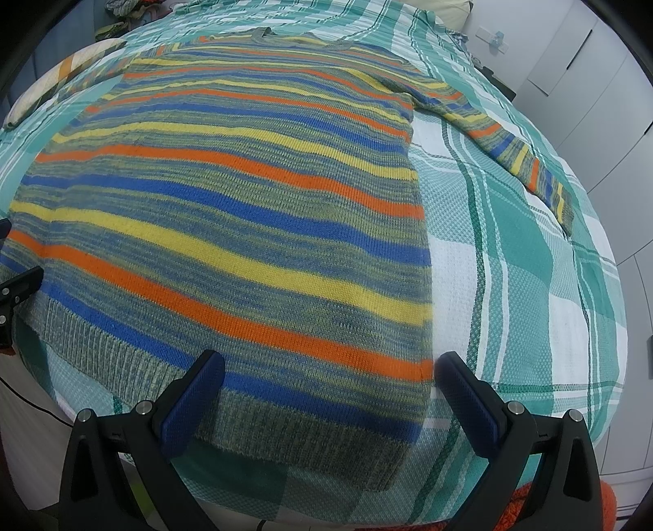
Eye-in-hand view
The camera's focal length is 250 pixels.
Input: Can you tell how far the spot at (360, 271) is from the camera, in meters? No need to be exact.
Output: 0.11
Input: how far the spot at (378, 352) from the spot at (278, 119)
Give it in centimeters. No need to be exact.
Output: 15
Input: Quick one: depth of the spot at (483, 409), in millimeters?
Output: 64
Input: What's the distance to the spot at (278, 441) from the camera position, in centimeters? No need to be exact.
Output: 8
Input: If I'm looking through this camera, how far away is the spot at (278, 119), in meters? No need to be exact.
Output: 0.14
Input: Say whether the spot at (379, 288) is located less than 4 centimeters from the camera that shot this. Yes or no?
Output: no
